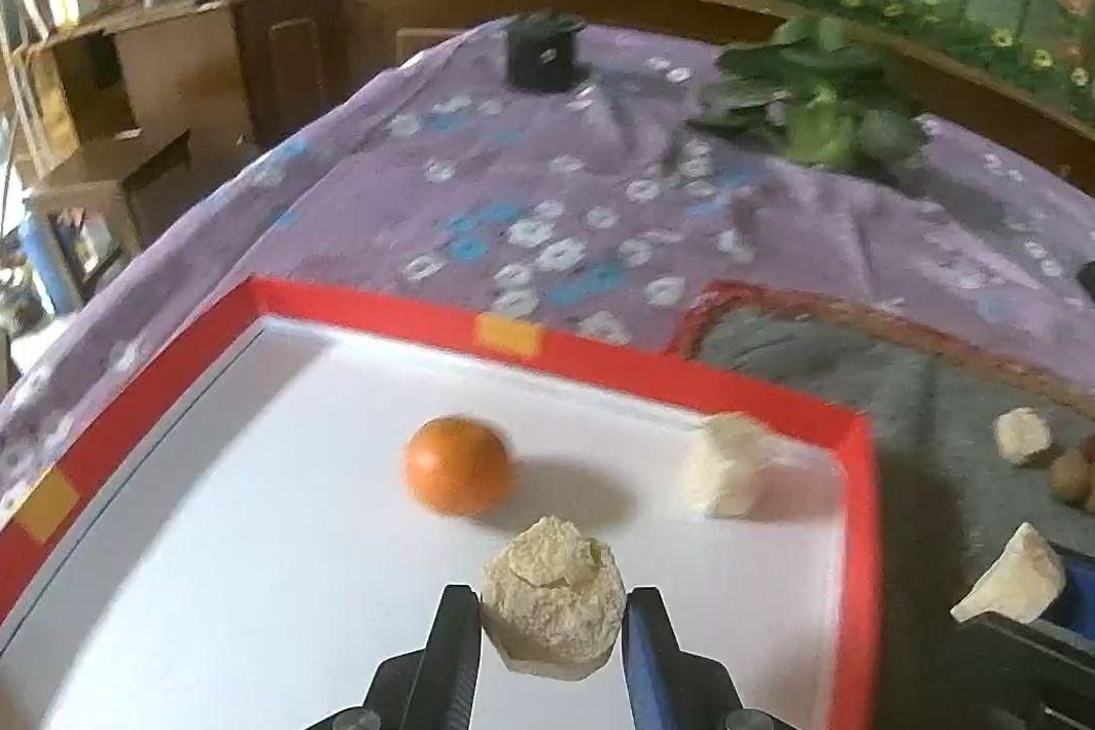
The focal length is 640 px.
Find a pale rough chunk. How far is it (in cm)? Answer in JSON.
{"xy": [554, 610], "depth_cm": 11.3}
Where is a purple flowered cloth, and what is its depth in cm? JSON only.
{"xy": [557, 198], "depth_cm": 34.5}
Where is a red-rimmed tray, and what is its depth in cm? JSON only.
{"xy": [608, 365], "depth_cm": 22.5}
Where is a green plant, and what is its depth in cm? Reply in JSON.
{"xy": [824, 95], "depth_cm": 35.5}
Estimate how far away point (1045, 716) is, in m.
0.080
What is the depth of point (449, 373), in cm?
24.4
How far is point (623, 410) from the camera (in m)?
0.233
